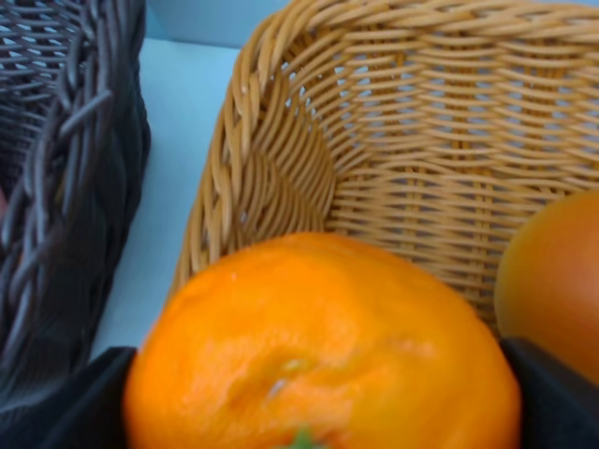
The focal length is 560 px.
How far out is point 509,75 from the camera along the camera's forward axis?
0.20m

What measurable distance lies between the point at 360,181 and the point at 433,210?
0.03 metres

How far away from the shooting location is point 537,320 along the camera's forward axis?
178mm

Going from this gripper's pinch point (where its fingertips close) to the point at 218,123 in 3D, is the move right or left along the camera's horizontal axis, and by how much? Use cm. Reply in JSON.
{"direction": "left", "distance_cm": 3.1}

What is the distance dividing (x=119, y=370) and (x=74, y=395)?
12mm

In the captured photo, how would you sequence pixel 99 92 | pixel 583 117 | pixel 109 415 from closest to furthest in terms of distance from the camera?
pixel 109 415 → pixel 99 92 → pixel 583 117

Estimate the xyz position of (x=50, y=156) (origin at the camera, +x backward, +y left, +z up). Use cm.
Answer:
(-15.3, 6.6, 1.9)

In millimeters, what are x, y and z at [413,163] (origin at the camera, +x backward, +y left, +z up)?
(-232, -47, 27)

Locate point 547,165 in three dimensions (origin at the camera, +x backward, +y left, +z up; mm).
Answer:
(-214, -94, 24)

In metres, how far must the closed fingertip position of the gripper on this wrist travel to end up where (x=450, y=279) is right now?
0.12

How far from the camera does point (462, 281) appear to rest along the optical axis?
0.22 m

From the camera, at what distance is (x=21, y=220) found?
0.15 meters

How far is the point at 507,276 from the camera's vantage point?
19.3 cm

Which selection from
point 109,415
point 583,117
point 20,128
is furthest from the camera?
point 20,128

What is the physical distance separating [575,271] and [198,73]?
0.20 metres

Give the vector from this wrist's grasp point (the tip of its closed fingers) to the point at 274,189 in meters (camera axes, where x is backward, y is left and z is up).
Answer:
(-0.076, 0.013, 0.044)

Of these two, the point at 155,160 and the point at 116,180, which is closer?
the point at 116,180

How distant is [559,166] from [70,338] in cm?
19.2

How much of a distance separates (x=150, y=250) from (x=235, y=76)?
0.318ft

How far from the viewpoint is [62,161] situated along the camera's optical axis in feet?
0.51

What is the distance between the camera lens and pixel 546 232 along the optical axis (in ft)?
0.61

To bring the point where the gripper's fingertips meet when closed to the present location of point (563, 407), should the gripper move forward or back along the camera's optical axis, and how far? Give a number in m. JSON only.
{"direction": "back", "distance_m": 0.021}

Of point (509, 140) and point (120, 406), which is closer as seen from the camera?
point (120, 406)

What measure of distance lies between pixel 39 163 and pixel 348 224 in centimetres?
12.3

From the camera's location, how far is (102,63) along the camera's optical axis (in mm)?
162

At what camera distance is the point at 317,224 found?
225 mm

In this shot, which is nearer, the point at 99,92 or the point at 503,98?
the point at 99,92
